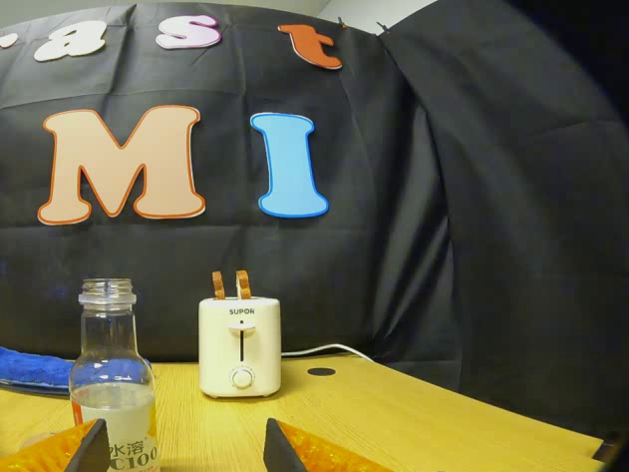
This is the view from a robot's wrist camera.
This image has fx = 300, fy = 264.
**Question:** Tell me: the point at [258, 269] or the point at [248, 315], which is nearer the camera? Tell me briefly.
**Answer:** Closer: the point at [248, 315]

**Question:** Please compute the straight-line distance between the point at [248, 315] and the point at [282, 383]. Use centimeters. Tell me briefly.
**Answer:** 17.7 cm

**Question:** Guess how far the point at [216, 267] is from the lens. Use centimeters. Tell me briefly.
**Answer:** Around 59.5 cm.

**Question:** What's the depth of the point at [282, 383] in this frame? Use centimeters. Tell me briefly.
**Answer:** Close to 48.4 cm.

**Question:** How far does the point at [406, 326] lie from the point of view of this shot? Use centimeters. Answer in a sentence.
**Answer:** I'd estimate 75.1 cm.

**Question:** What's nearer the camera in this picture, the point at [347, 401] or the point at [302, 155]? Answer in a sentence.
**Answer:** The point at [347, 401] is nearer the lens.

